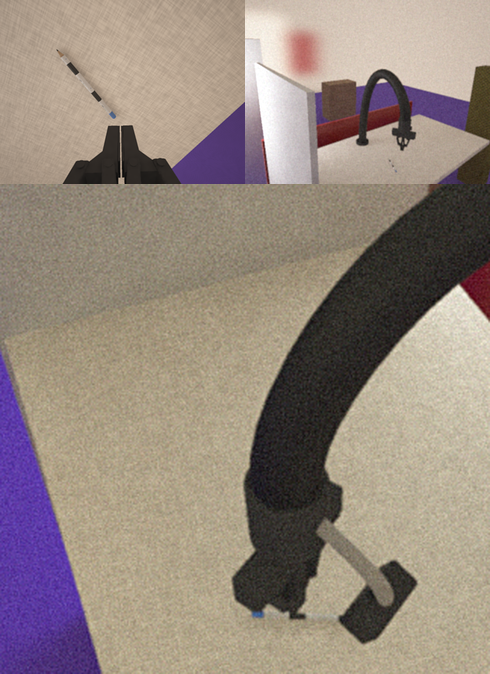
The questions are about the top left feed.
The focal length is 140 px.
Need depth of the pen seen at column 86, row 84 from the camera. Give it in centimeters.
20.3 centimeters.

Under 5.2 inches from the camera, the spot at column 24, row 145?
No.

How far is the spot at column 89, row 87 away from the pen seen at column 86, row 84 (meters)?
0.005 meters.

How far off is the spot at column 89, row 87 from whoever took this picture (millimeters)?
205 millimeters.

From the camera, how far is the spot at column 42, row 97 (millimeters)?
219 millimeters.

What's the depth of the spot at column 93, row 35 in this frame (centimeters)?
18.2 centimeters.

